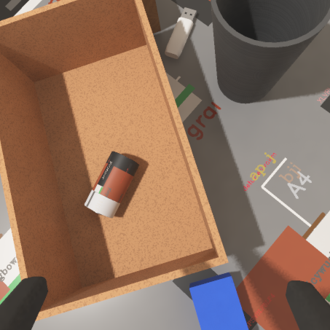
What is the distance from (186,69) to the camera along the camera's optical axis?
0.296 m

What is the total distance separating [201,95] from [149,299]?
0.597ft

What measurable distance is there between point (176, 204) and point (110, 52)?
0.153 metres

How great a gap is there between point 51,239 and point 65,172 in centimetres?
6.7

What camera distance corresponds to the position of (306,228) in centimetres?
25.9

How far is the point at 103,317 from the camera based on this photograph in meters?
0.262

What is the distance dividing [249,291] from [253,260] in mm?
24

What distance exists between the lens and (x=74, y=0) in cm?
22.6

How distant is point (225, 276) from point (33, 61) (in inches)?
9.42

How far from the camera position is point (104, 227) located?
273mm

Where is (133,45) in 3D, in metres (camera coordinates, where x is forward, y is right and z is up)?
(0.296, -0.030, 0.111)

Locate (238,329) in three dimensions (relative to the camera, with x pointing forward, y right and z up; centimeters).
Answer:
(23.1, 5.4, -11.9)

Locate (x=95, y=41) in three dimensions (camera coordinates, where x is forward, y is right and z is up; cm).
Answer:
(27.5, -6.0, 10.6)

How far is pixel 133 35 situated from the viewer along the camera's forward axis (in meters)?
0.282

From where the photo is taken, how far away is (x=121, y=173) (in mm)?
255

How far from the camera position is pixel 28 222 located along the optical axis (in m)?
0.213

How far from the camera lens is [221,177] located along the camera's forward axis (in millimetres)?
274
